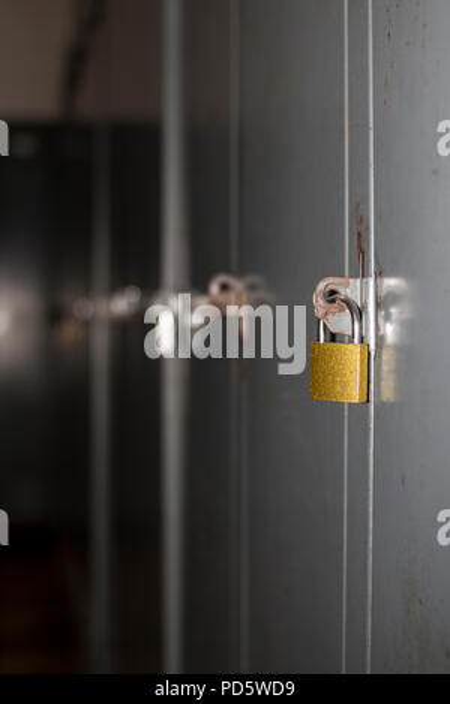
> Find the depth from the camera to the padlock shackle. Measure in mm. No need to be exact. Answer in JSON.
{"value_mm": 735}
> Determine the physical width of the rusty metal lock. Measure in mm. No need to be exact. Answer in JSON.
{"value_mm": 32}
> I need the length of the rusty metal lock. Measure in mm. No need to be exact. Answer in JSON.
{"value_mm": 58}
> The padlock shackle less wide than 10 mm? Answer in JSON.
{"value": false}
